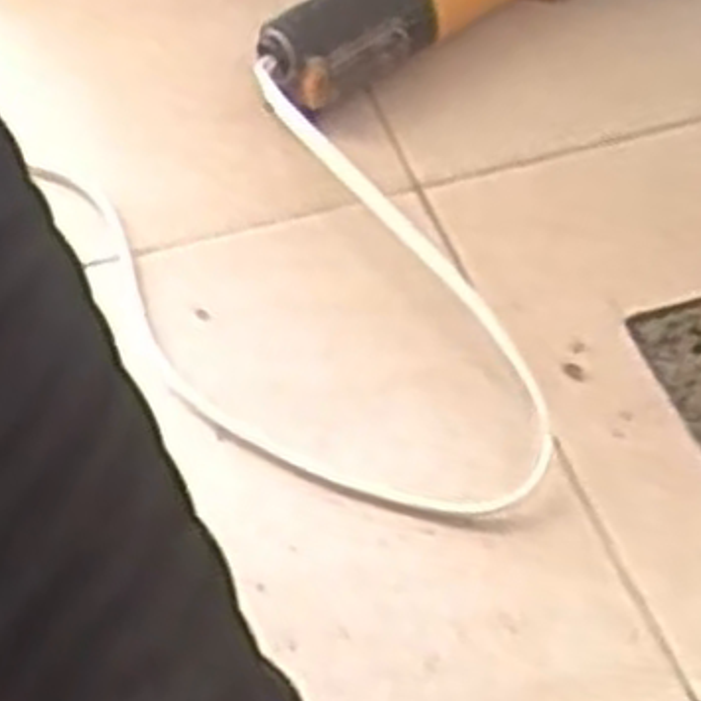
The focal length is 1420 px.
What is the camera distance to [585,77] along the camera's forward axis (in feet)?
2.524

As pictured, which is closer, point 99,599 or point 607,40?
point 99,599

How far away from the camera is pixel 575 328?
66.0cm

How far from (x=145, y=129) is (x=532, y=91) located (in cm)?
20.8

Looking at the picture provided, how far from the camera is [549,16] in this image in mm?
801

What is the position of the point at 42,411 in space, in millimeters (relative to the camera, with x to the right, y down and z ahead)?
(-62, 12, 281)

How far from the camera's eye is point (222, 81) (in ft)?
2.518

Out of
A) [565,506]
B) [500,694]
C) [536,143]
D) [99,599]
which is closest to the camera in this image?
[99,599]

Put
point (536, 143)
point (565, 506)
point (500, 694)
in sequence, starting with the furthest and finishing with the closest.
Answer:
point (536, 143), point (565, 506), point (500, 694)

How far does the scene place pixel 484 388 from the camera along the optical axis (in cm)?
64.5

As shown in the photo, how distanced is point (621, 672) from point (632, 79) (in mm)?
348

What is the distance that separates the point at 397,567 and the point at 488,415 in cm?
8.7

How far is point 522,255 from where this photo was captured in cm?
69.0

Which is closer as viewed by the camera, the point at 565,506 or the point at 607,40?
the point at 565,506

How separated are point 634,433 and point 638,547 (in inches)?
2.31

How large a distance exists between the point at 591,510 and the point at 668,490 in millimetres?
34

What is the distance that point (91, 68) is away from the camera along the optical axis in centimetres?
77.8

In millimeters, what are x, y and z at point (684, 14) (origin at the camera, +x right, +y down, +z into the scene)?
(189, -191, 822)

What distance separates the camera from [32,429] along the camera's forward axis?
0.279 metres

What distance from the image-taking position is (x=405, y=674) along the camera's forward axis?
560mm

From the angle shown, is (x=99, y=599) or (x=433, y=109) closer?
(x=99, y=599)

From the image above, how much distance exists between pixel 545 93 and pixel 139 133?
0.712 ft

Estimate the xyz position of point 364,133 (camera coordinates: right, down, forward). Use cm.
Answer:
(0.7, -11.2, 73.5)
